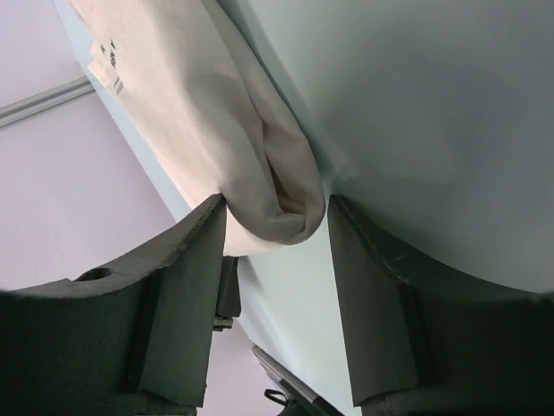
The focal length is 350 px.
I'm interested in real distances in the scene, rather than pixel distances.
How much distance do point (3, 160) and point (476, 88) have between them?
906 millimetres

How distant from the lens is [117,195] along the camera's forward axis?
0.847 m

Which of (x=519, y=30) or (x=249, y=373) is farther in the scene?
(x=249, y=373)

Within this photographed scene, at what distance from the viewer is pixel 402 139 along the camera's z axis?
97 mm

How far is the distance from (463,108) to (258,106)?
0.280 feet

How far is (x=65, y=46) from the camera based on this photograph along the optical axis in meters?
0.576

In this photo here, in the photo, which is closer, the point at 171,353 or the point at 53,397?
the point at 53,397

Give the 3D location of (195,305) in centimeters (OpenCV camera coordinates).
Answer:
(-2.5, 3.0, 10.7)

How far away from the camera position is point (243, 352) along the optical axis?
78.7cm

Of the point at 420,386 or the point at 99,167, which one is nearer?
the point at 420,386

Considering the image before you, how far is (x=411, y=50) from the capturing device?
80 mm

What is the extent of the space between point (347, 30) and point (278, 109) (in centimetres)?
5.1

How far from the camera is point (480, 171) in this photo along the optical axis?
82 millimetres

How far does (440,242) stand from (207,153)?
0.097m

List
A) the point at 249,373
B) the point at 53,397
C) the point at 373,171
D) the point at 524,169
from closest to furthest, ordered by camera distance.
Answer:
the point at 53,397 < the point at 524,169 < the point at 373,171 < the point at 249,373

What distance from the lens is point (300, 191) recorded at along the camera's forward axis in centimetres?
14.8

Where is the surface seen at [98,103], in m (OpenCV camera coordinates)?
(-0.377, -0.220, 0.737)

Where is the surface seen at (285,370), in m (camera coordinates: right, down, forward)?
(0.013, 0.258, 0.550)

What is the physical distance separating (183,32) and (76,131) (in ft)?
2.499

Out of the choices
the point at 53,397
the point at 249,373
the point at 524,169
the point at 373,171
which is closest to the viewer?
the point at 53,397

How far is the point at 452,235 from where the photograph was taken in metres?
0.101

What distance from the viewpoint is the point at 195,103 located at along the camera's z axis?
0.143m
